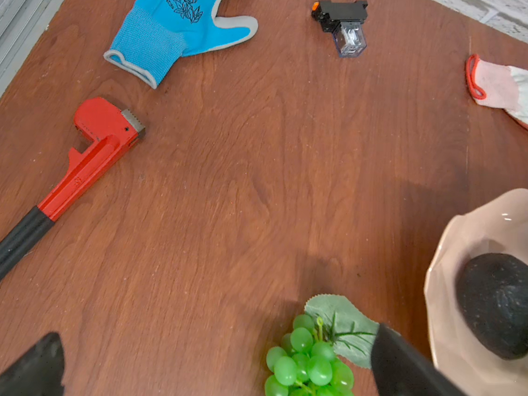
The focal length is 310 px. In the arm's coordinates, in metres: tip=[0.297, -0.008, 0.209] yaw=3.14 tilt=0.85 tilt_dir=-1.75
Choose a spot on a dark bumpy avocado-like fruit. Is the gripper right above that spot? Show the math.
Dark bumpy avocado-like fruit: at (501, 293)
Spot straight below the gripper: (177, 306)
Offset right in the image ≈ 0.294 m
Offset up in the image ≈ 0.007 m
Image right, in the arm's axes = (cos(yaw), sin(yaw)) = (cos(3.14), sin(3.14)) = (-1.000, 0.002)
Image up, in the arm's axes = (-sin(yaw), cos(yaw)) = (-0.002, -1.000)
Move = offset right × image right + offset up × image up = 0.294 × (-1.000, 0.002) + 0.007 × (-0.002, -1.000) = (-0.294, -0.006) m
Target = tip + move = (0.297, -0.008) + (-0.294, -0.006) = (0.003, -0.014) m
Distance to move = √((-0.294)² + (-0.006)²) = 0.294 m
Lined up (within 0.02 m)? 0.294 ≥ 0.02, so no
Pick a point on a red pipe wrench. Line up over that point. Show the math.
Red pipe wrench: at (111, 127)
Spot straight below the gripper: (177, 306)
Offset right in the image ≈ -0.071 m
Offset up in the image ≈ 0.151 m
Image right, in the arm's axes = (cos(yaw), sin(yaw)) = (cos(3.14), sin(3.14)) = (-1.000, 0.002)
Image up, in the arm's axes = (-sin(yaw), cos(yaw)) = (-0.002, -1.000)
Move = offset right × image right + offset up × image up = -0.071 × (-1.000, 0.002) + 0.151 × (-0.002, -1.000) = (0.071, -0.151) m
Target = tip + move = (0.297, -0.008) + (0.071, -0.151) = (0.368, -0.159) m
Distance to move = √(0.071² + (-0.151)²) = 0.167 m
Already lined up (within 0.02 m)? 0.167 ≥ 0.02, so no
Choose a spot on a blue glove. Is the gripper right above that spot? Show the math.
Blue glove: at (173, 26)
Spot straight below the gripper: (177, 306)
Offset right in the image ≈ -0.017 m
Offset up in the image ≈ 0.277 m
Image right, in the arm's axes = (cos(yaw), sin(yaw)) = (cos(3.14), sin(3.14)) = (-1.000, 0.002)
Image up, in the arm's axes = (-sin(yaw), cos(yaw)) = (-0.002, -1.000)
Move = offset right × image right + offset up × image up = -0.017 × (-1.000, 0.002) + 0.277 × (-0.002, -1.000) = (0.016, -0.277) m
Target = tip + move = (0.297, -0.008) + (0.016, -0.277) = (0.313, -0.285) m
Distance to move = √(0.016² + (-0.277)²) = 0.277 m
Lined up (within 0.02 m)? 0.277 ≥ 0.02, so no
